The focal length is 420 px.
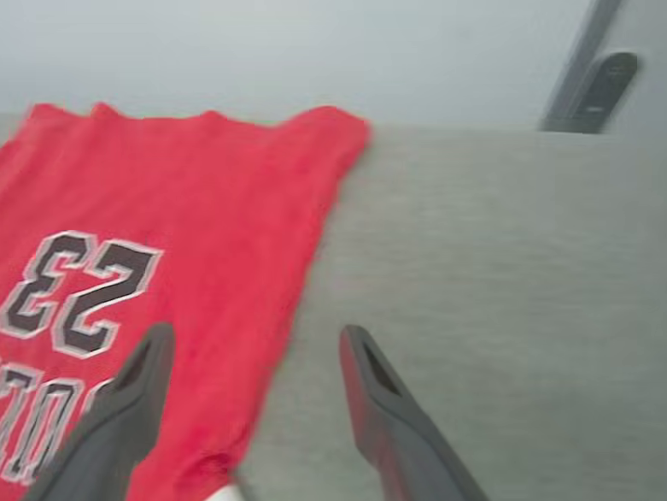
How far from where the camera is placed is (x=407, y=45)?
494 mm

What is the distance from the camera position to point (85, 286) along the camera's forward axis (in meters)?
0.261

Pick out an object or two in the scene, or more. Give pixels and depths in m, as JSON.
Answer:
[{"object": "pale wall", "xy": [220, 25], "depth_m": 0.494}]

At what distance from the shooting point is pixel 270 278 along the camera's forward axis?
0.258 m

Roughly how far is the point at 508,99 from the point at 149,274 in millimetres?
465

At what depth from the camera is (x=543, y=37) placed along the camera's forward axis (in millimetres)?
467

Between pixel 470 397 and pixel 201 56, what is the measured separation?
0.507m

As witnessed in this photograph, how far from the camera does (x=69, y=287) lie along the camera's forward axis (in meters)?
0.262

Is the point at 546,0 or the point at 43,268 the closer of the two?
the point at 43,268

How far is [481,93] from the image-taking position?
538mm

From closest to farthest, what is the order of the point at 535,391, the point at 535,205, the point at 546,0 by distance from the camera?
the point at 535,391 → the point at 535,205 → the point at 546,0

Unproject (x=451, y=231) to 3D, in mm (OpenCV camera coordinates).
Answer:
(69, -11, 271)

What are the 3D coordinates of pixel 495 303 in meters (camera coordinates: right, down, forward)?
(0.086, 0.029, 0.247)

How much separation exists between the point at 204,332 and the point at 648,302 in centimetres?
23.9

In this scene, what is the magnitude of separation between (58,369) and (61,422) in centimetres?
3.5

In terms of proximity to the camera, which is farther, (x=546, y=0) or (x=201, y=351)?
(x=546, y=0)

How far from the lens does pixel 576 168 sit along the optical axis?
29.5 centimetres

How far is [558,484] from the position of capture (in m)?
0.206
